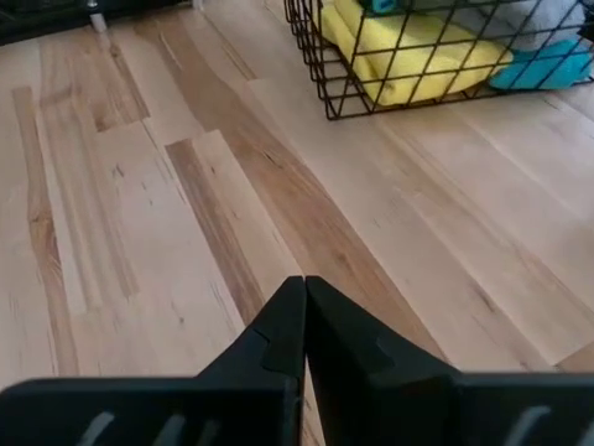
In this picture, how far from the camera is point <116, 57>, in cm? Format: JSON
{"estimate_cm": 37.8}
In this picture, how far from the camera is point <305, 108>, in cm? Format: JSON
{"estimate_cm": 33.6}
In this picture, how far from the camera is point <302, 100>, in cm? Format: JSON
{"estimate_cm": 34.2}
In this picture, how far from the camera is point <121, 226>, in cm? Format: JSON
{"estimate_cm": 25.7}
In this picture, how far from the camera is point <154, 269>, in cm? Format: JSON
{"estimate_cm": 23.9}
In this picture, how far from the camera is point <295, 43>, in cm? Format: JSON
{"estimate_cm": 39.6}
